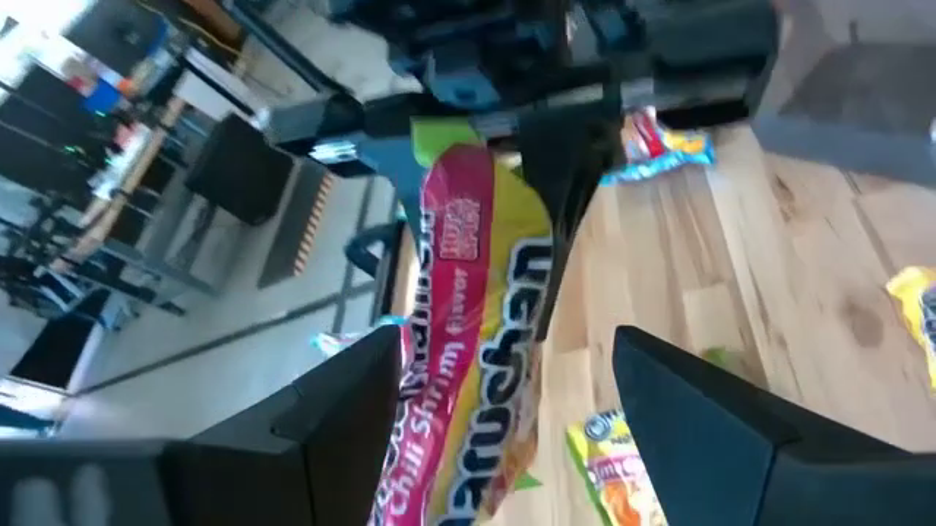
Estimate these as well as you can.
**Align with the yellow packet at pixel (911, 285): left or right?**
right

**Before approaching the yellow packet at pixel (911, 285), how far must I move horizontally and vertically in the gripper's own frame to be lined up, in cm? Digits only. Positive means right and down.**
[26.3, 5.5]

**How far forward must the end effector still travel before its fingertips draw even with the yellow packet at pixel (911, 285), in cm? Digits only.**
17.4

